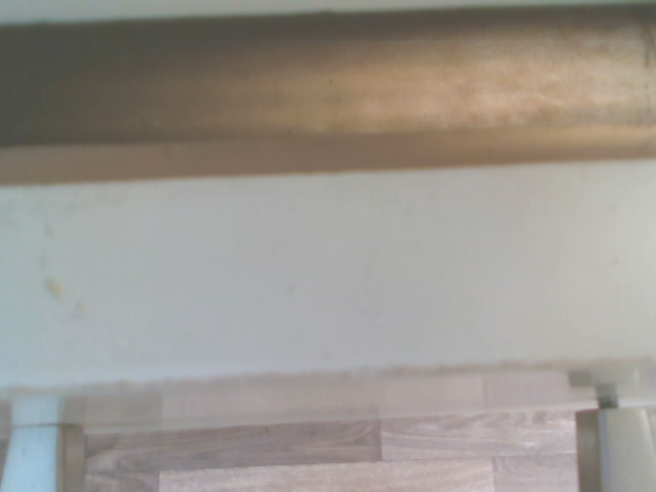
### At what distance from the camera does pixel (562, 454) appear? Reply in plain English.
The range from the camera to pixel (562, 454) is 844 mm.

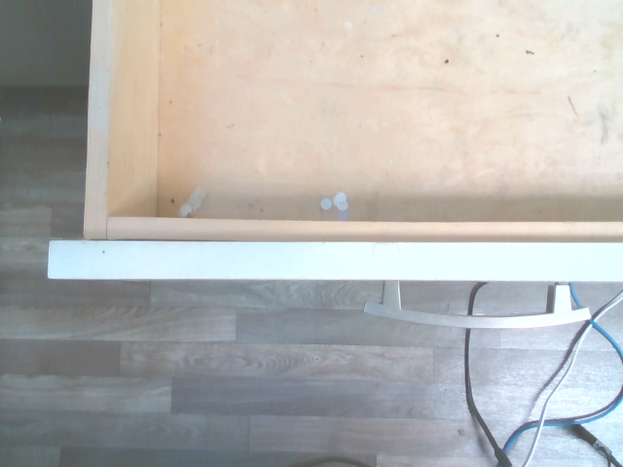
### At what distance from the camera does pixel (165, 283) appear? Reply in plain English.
The range from the camera to pixel (165, 283) is 1128 mm.

